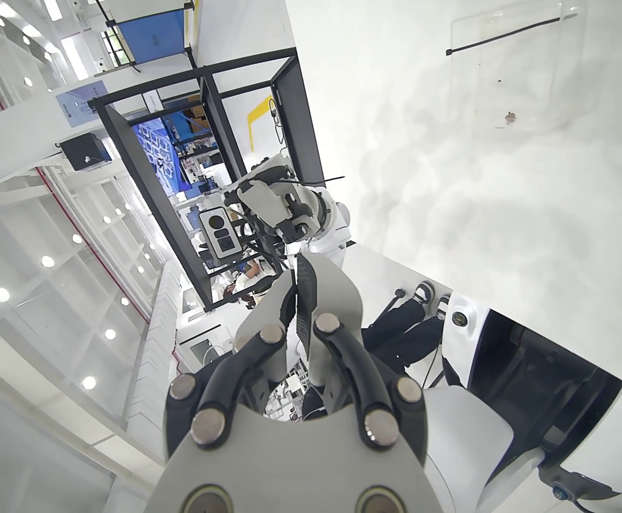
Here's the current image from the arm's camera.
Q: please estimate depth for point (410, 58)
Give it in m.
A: 0.272
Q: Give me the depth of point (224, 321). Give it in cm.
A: 488.4
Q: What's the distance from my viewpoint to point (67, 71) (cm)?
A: 302.6
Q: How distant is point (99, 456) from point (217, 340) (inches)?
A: 103.4
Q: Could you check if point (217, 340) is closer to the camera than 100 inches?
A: no
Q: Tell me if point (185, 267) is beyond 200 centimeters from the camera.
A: no
